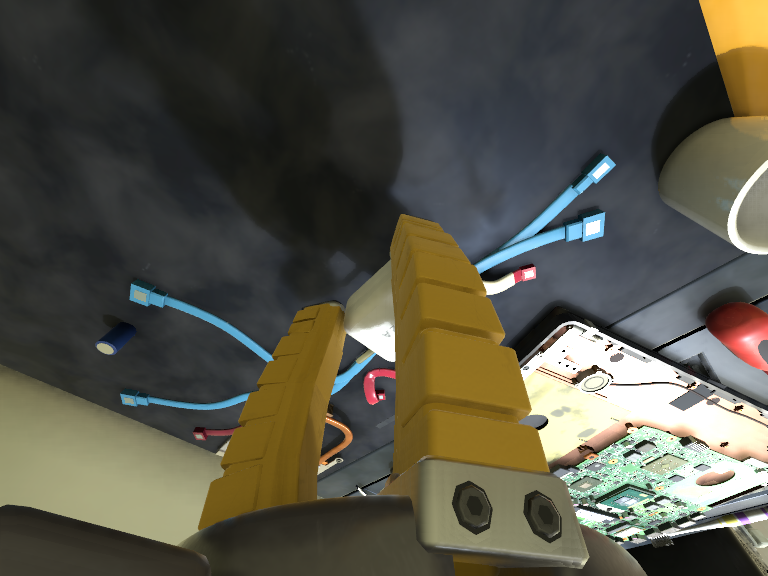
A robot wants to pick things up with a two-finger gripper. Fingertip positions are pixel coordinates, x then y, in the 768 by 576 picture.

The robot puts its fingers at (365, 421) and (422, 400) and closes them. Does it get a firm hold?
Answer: No

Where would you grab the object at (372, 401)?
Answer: [[354, 392], [391, 381]]

